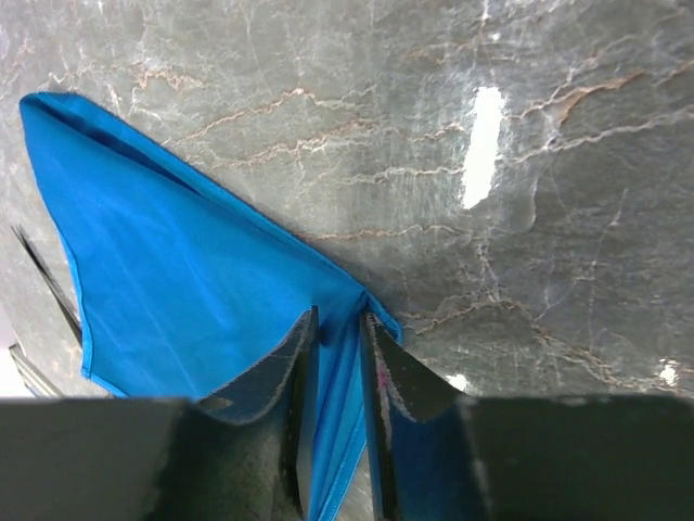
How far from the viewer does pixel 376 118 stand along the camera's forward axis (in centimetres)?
12.1

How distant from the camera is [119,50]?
0.183 m

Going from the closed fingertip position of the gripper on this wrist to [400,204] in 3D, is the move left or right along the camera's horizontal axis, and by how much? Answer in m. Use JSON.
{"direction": "right", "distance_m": 0.019}

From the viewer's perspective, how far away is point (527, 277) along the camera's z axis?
0.112m

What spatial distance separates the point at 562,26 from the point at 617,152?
1.13 inches

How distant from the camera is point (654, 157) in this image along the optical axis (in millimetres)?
86

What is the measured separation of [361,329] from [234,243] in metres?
0.072

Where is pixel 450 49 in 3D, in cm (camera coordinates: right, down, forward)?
(2.6, -5.1, 10.2)

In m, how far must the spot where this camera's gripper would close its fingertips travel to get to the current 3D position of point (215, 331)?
0.095

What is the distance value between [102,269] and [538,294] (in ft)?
0.848

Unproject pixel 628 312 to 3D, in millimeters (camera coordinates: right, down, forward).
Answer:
(67, 12, 100)

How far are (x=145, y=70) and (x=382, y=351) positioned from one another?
157mm

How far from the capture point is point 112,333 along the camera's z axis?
0.971 feet

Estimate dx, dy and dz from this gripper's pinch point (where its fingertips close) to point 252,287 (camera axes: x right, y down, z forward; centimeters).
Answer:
(-3.8, -1.0, 3.3)

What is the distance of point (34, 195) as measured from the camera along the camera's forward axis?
0.321m

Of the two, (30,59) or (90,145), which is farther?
(30,59)

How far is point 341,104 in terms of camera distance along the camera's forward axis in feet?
0.415

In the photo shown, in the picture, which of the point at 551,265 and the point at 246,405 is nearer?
the point at 246,405

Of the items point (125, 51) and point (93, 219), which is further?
point (93, 219)

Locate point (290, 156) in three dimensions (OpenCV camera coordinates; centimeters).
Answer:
(-1.9, -3.6, 14.6)

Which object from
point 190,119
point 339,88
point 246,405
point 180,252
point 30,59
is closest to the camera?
point 246,405

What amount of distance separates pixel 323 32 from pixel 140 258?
16.8cm

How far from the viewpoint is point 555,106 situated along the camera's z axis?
0.093m

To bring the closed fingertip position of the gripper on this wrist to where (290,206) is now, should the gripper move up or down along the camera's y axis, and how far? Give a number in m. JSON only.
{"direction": "up", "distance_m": 0.041}

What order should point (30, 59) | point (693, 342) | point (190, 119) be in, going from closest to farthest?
point (693, 342) < point (190, 119) < point (30, 59)

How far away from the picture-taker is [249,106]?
14.9 centimetres

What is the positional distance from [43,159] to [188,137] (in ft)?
0.434
